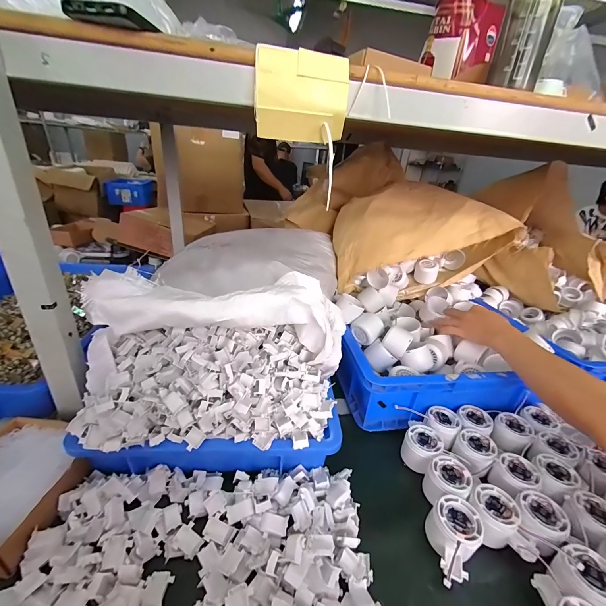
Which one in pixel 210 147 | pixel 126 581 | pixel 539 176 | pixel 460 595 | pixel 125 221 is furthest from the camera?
pixel 210 147

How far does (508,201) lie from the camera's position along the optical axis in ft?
2.778

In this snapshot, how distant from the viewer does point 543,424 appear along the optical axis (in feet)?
1.752

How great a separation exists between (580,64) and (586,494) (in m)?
0.980

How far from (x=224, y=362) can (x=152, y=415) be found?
0.380 feet

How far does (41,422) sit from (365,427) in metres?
0.514

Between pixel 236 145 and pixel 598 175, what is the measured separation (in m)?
2.204

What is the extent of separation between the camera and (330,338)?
45.3 cm

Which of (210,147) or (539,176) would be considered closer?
(539,176)

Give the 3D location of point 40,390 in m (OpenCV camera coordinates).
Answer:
(-0.407, 0.136, 0.460)

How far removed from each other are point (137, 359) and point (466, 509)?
19.64 inches

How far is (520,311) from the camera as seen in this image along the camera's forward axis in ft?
2.721

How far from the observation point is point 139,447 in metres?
0.384

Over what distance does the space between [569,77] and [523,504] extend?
3.295ft

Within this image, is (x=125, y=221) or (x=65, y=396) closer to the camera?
(x=65, y=396)

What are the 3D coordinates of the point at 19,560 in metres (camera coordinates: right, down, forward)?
(-0.310, 0.282, 0.325)

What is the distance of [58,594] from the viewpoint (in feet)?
0.989

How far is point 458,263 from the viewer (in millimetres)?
830

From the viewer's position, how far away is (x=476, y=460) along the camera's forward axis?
0.463m

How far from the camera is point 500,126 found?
1.439 feet

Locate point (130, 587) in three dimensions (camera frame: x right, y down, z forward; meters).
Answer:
(-0.183, 0.302, 0.316)

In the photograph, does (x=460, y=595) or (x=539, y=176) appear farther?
(x=539, y=176)

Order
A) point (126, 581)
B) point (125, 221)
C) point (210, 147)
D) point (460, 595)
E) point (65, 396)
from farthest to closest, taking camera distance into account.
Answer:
point (210, 147) > point (125, 221) > point (65, 396) > point (460, 595) > point (126, 581)
